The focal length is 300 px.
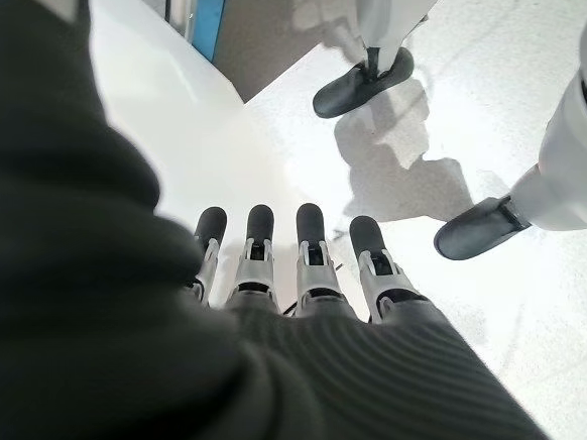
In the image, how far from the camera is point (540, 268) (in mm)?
496

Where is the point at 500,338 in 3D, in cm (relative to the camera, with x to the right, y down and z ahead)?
(31.7, 18.3, 50.1)

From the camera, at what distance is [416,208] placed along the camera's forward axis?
0.537 meters

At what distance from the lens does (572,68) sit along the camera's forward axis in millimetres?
494

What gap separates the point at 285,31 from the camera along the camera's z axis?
608 mm

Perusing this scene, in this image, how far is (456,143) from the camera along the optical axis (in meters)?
0.527

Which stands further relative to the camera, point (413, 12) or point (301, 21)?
point (301, 21)

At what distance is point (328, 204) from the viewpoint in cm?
57.2

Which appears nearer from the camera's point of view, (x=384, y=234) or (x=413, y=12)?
(x=413, y=12)

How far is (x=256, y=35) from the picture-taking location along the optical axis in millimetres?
624

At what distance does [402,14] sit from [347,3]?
1.050 feet

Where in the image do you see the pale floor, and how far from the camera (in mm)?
[484,104], 520 mm

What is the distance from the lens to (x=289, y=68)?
602mm

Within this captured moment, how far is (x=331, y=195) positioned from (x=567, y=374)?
441 millimetres

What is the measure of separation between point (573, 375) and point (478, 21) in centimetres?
57.0

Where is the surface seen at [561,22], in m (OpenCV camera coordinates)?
(0.417, -0.309, 0.499)

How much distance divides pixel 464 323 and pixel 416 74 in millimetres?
423
